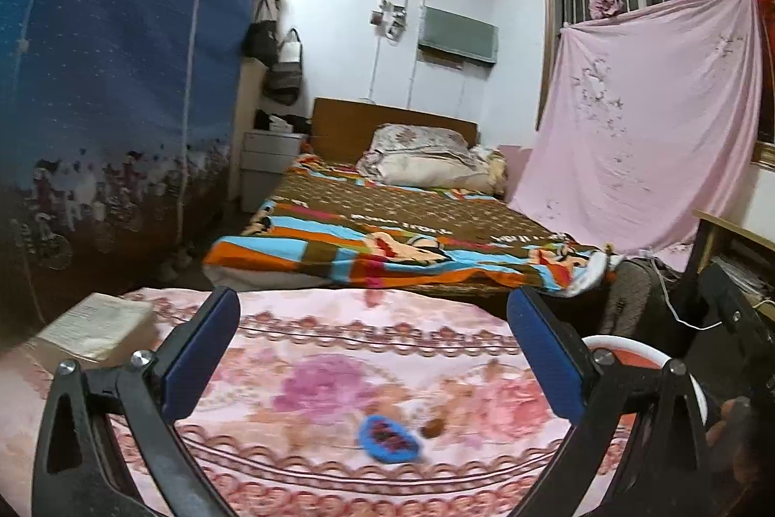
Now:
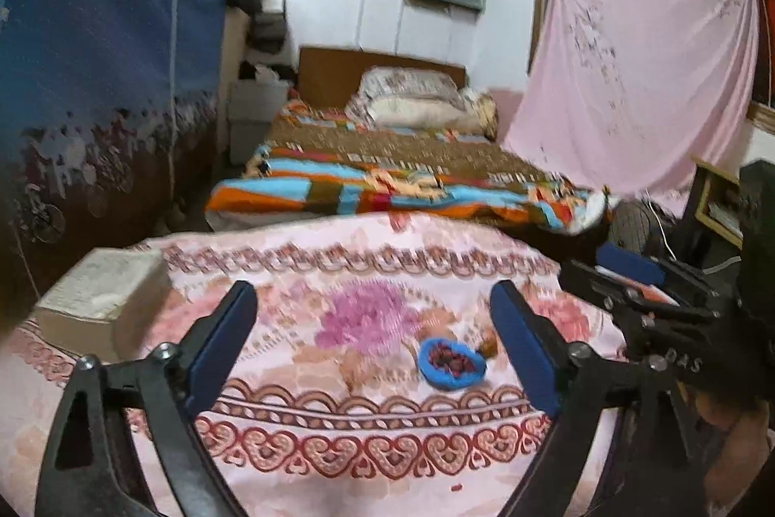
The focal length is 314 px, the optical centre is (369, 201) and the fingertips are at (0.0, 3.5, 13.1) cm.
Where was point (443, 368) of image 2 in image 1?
[381, 443]
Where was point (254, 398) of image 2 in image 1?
[208, 444]
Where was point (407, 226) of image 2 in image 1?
[380, 302]
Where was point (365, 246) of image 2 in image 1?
[336, 320]
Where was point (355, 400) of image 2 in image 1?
[294, 459]
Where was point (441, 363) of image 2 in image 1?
[381, 438]
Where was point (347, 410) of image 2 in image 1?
[286, 466]
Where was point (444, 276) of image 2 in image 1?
[407, 353]
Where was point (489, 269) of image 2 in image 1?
[455, 347]
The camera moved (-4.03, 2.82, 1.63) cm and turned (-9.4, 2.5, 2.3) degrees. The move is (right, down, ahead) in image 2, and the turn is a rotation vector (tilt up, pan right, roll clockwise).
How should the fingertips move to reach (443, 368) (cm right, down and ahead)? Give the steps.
Match in image 1: (381, 443)
Lens distortion: too large to triangulate
Depth by eye ≈ 17.0 cm
Right of the camera ≈ 4.6 cm
Down from the camera ≈ 10.3 cm
Offset = (right, down, depth) - fingertips = (4.6, 10.3, 17.0) - (0.0, 3.5, 13.1) = (4.6, 6.8, 3.9) cm
Between the fingers? no
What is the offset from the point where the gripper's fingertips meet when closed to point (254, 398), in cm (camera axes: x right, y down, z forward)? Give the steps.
Match in image 1: (208, 444)
Lens distortion: too large to triangulate
Depth by eye ≈ 14.1 cm
Right of the camera ≈ -6.4 cm
Down from the camera ≈ 11.0 cm
Offset = (right, down, depth) - fingertips = (-6.4, 11.0, 14.1) - (0.0, 3.5, 13.1) = (-6.4, 7.5, 1.0) cm
Between the fingers? no
